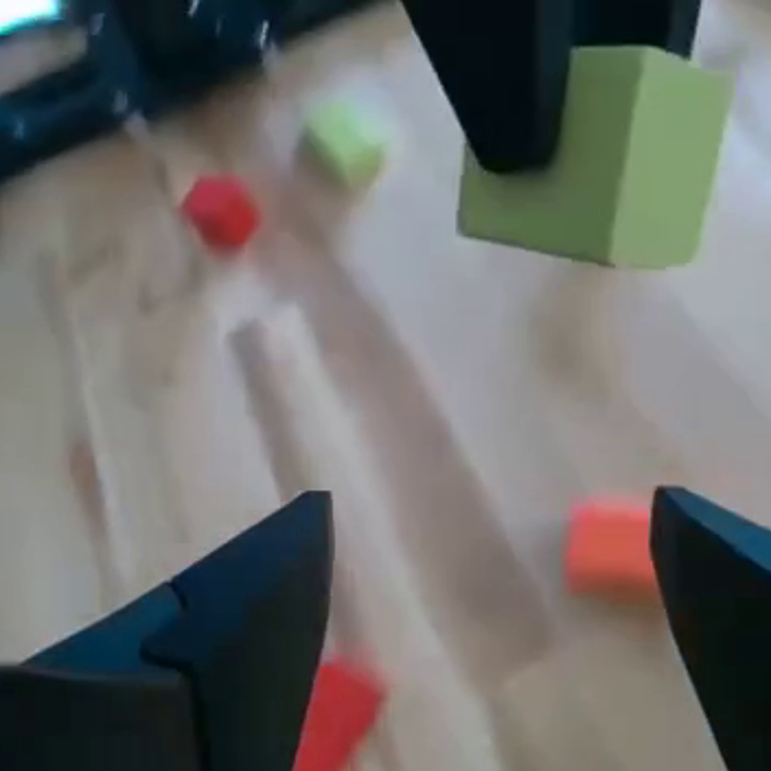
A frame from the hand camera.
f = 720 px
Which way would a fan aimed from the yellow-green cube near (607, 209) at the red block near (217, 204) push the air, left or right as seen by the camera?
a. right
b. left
b

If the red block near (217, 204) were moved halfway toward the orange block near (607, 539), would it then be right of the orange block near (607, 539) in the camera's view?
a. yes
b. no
b

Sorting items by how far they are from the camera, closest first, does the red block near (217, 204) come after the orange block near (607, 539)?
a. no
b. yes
b

